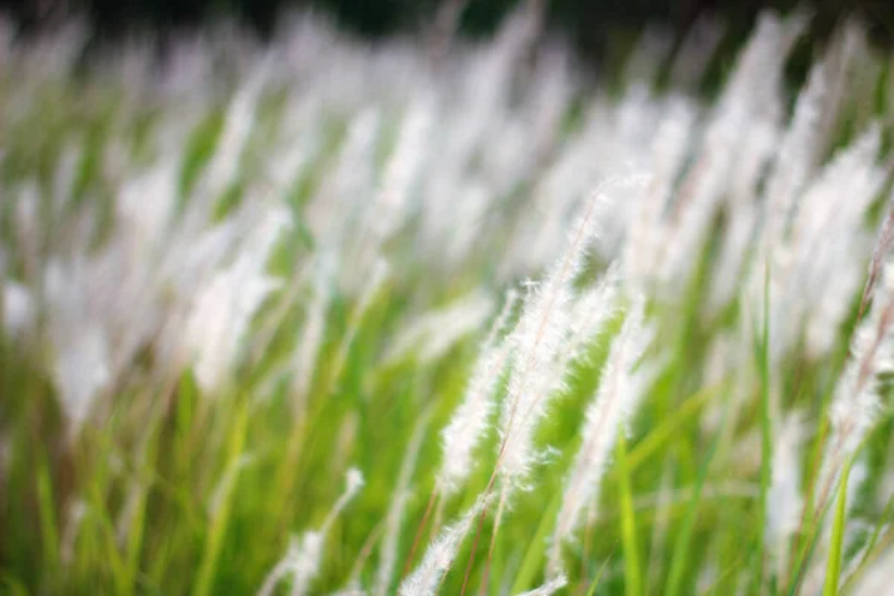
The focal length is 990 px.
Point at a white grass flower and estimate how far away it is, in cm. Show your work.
Location: (604, 425)
Edges: (553, 568), (642, 306)
Size in the image = √((642 − 553)² + (568 − 306)²) = 277 px
True size ≈ 14.4 cm
Distance = focal length × true size / size in the image = 990 × 14.4 / 277 = 51.5 cm
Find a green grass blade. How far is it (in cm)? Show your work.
Location: (763, 431)
Edges: (760, 592), (769, 267)
Size in the image = √((769 − 760)² + (592 − 267)²) = 325 px
True size ≈ 18.5 cm
Distance = focal length × true size / size in the image = 990 × 18.5 / 325 = 56.4 cm
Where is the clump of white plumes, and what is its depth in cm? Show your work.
Location: (541, 352)
Edges: (505, 489), (607, 182)
Size in the image = √((607 − 505)² + (489 − 182)²) = 324 px
True size ≈ 14.7 cm
Distance = focal length × true size / size in the image = 990 × 14.7 / 324 = 44.9 cm
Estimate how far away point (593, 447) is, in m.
0.515
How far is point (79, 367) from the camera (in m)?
0.733
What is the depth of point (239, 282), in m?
0.713
